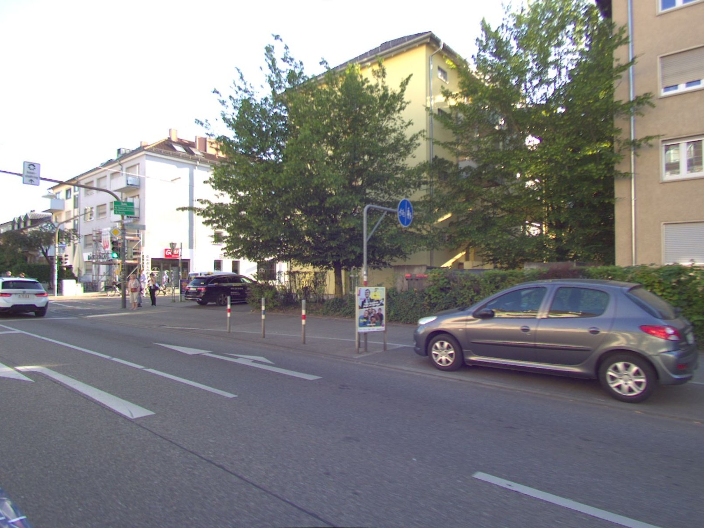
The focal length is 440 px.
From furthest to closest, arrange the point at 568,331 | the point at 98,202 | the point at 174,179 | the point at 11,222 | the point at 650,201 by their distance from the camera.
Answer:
1. the point at 11,222
2. the point at 98,202
3. the point at 174,179
4. the point at 650,201
5. the point at 568,331

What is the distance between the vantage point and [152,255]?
1515 inches

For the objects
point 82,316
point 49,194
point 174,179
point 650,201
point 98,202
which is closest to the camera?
point 650,201

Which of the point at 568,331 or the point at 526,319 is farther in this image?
the point at 526,319

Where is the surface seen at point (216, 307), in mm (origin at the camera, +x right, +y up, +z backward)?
(-6096, -1906, -19439)

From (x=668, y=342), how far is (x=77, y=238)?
4588 cm

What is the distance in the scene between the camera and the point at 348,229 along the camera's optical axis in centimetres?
1384

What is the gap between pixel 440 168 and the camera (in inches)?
810

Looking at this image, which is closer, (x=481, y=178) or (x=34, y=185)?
(x=34, y=185)

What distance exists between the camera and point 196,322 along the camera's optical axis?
13.5m

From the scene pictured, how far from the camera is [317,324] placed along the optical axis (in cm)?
1258

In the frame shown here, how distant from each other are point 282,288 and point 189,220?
28.9 m

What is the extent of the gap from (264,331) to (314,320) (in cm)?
236

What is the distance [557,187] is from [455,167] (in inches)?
293

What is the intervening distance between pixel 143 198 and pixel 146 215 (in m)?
1.49

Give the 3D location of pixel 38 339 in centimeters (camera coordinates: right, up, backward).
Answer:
(-710, -166, -957)

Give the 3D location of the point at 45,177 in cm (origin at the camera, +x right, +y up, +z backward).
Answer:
(-1264, 348, -1744)

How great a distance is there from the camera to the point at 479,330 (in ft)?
21.6

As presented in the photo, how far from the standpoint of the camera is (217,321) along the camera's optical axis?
13.6m

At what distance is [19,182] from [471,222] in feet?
62.5

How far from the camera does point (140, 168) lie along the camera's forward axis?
3859cm

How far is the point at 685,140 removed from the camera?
1478 cm

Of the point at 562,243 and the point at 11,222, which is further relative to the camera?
the point at 11,222
